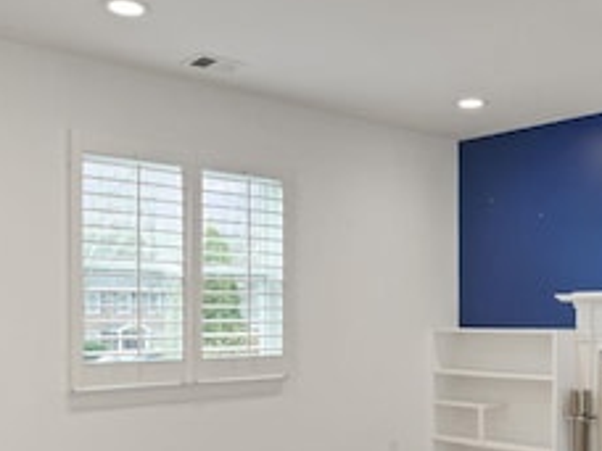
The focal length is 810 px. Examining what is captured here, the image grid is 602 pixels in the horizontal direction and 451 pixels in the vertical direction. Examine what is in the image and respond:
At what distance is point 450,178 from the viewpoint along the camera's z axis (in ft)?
19.5

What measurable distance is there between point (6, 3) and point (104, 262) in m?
1.27

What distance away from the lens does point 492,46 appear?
3847 mm

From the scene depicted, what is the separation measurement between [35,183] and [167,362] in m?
1.11

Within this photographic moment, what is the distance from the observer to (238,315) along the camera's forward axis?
15.2ft

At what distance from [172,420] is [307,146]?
184 cm

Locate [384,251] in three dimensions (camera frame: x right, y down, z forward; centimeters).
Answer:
(58, 19, 545)

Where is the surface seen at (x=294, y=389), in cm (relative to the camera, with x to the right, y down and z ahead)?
(-2, 100, 487)

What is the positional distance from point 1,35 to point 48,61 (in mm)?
244

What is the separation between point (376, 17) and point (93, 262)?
1.84 m

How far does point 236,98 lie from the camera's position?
4.79 metres

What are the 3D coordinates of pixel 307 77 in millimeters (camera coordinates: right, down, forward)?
(59, -786, 4486)

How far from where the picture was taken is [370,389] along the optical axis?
5271 millimetres

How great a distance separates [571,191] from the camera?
17.0 ft

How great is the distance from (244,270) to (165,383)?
2.58 ft

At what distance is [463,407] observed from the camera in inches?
213

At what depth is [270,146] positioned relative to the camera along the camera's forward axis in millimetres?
4911

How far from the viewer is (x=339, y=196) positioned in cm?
523
